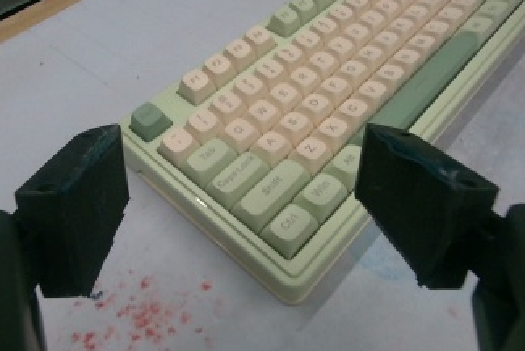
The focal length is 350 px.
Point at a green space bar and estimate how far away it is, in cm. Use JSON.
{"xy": [406, 105], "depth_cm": 19.2}
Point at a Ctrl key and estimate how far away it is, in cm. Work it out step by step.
Location: (294, 225)
Opposite edges: (273, 248), (305, 212)
Size in pixels = sqrt((305 - 273)^2 + (248 - 212)^2) = 48 px
True size: about 2.2 cm
Depth = focal length * true size / size in pixels = 350 * 2.2 / 48 = 16.0 cm
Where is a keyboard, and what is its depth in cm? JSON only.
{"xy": [380, 49], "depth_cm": 21.9}
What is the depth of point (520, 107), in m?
0.215
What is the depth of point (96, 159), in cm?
8.8
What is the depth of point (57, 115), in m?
0.273
